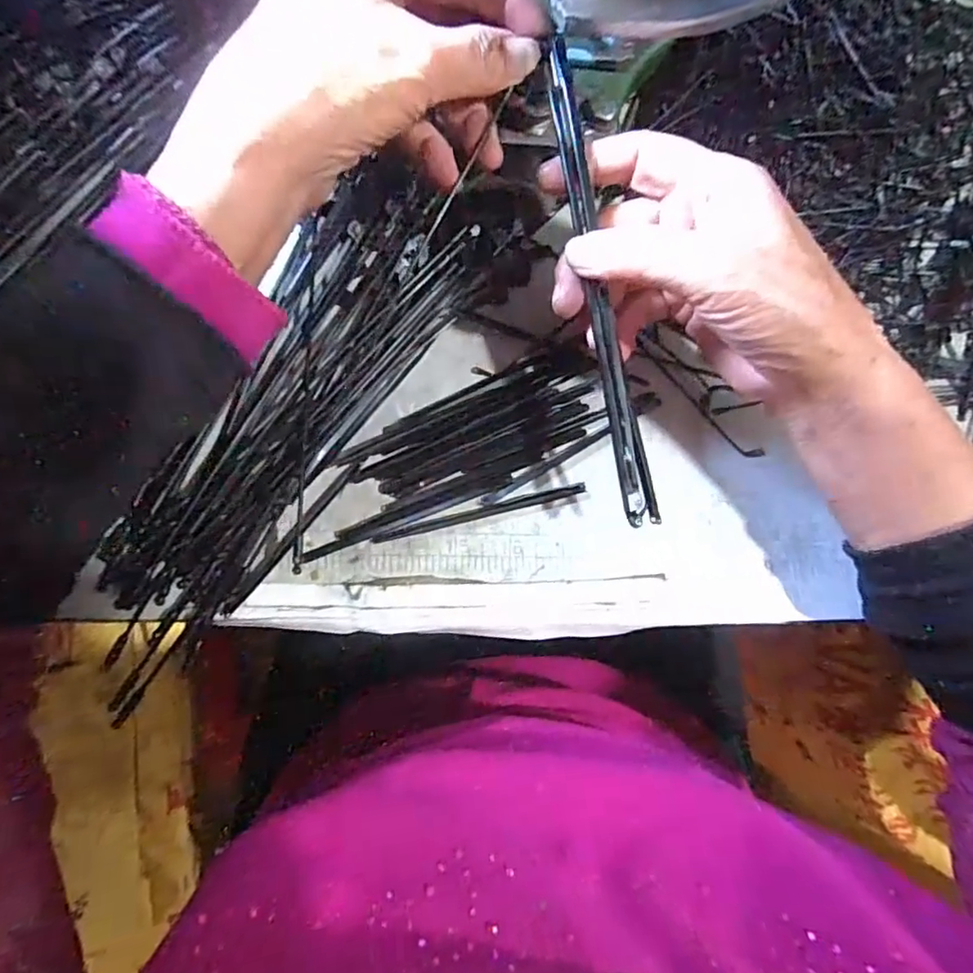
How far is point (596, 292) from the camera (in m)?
0.232
